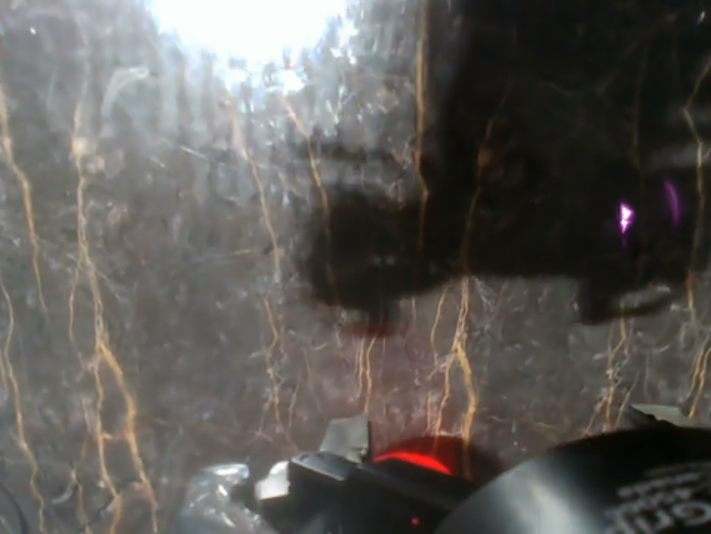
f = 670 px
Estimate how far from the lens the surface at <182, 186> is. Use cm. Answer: 25.2 cm.
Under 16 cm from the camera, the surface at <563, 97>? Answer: No.
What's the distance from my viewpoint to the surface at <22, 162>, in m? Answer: 0.247 m.
